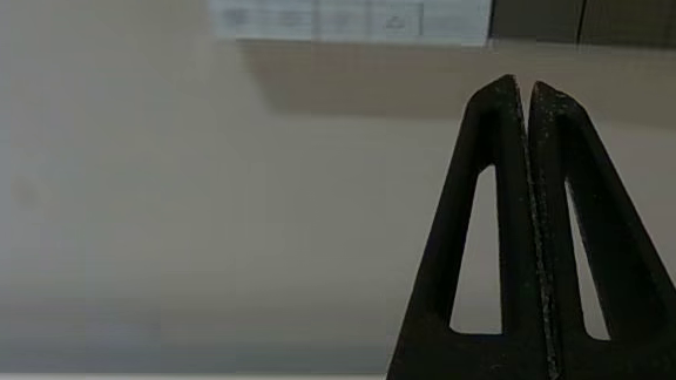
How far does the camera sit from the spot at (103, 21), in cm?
25.9 cm.
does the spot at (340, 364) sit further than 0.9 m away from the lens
No.
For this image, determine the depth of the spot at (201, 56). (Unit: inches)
10.4 in.
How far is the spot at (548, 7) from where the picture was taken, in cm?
22.2 cm.
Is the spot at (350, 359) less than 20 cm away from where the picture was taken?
No.
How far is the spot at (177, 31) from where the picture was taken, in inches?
10.2 in.
